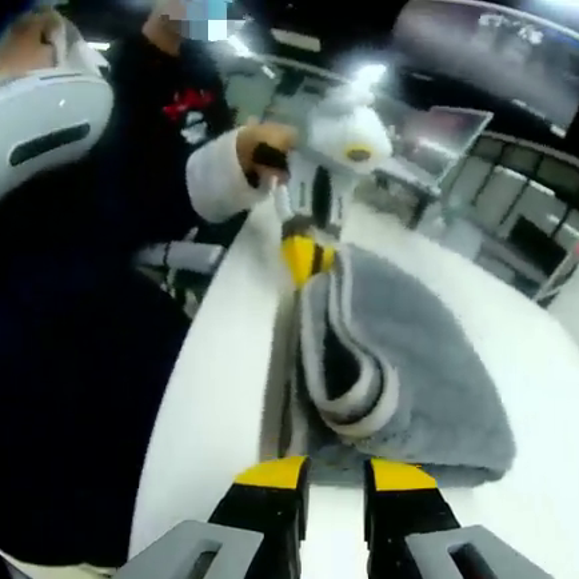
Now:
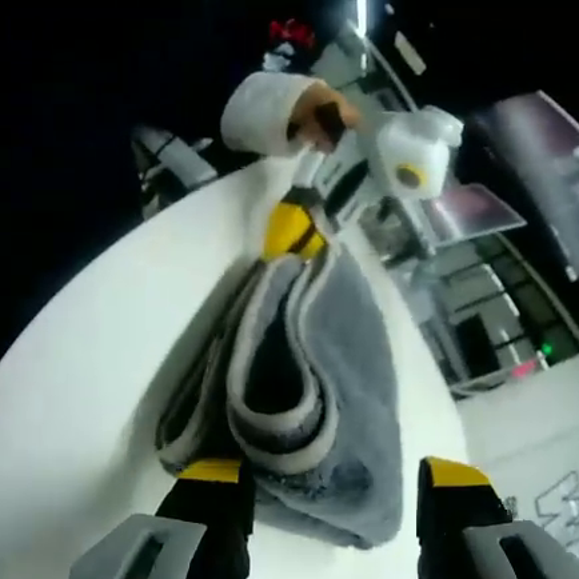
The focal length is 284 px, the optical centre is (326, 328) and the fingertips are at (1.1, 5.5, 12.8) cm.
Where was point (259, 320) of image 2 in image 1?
[314, 337]
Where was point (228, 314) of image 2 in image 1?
[292, 344]
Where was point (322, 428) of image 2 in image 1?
[384, 390]
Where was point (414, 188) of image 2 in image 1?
[368, 160]
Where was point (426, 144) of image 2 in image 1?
[348, 120]
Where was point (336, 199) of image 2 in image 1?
[321, 209]
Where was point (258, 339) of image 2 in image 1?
[320, 351]
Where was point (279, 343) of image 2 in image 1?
[336, 345]
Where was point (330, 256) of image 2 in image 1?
[344, 259]
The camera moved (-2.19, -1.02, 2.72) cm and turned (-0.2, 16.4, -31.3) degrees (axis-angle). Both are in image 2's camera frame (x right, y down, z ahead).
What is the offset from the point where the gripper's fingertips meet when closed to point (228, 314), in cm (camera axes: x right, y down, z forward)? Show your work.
Same point in image 1: (292, 344)
Lens distortion: too large to triangulate
Depth ≈ 16.7 cm
Right of the camera ≈ -6.0 cm
Down from the camera ≈ -0.9 cm
Offset = (right, down, depth) - fingertips = (-6.0, -0.9, 16.7) - (1.1, 5.5, 12.8) = (-7.1, -6.4, 3.9) cm
Is that point where the fingertips would close? no
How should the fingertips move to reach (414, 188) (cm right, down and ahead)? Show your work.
Same point in image 1: (368, 160)
Lens distortion: too large to triangulate
Depth ≈ 21.3 cm
Right of the camera ≈ 7.5 cm
Down from the camera ≈ -12.0 cm
Offset = (right, down, depth) - fingertips = (7.5, -12.0, 21.3) - (1.1, 5.5, 12.8) = (6.4, -17.5, 8.5) cm
Is that point where the fingertips would close? no
